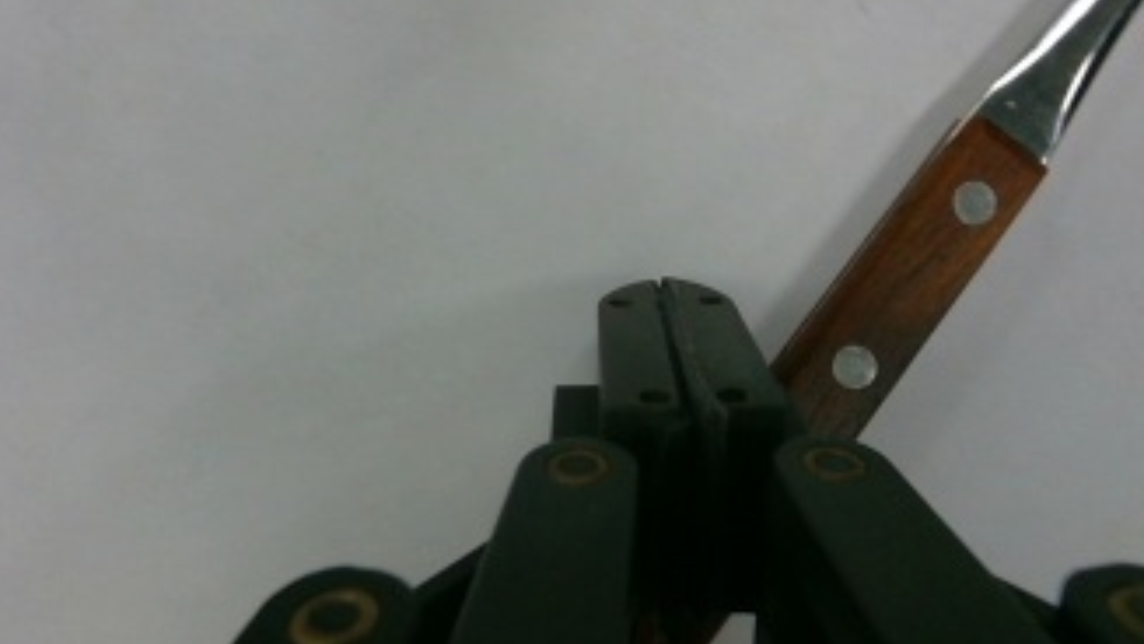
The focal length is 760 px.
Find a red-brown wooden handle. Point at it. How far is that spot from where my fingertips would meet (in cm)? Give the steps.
Where the fingertips would meet: at (662, 341), depth ≈ 11.4 cm
Red-brown wooden handle: at (879, 313), depth ≈ 10.2 cm
Forward = object depth - fingertip depth = 10.2 - 11.4 = -1.2 cm
Right of the fingertips ≈ 2.8 cm
Down from the fingertips ≈ -0.5 cm
Straight-line distance = √(forward² + right² + down²) = √((-1.2)² + 2.8² + (-0.5)²) = 3.1 cm
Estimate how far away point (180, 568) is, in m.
0.111
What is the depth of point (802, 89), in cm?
10.8
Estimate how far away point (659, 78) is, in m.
0.109
